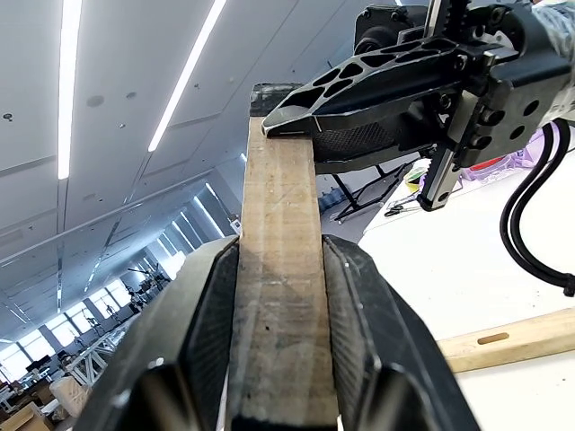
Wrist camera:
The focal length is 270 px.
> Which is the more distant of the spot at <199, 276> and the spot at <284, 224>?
the spot at <284, 224>
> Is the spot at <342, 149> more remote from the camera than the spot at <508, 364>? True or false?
false
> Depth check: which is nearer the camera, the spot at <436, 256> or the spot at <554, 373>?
the spot at <554, 373>
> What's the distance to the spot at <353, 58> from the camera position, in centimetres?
approximately 12.8 cm
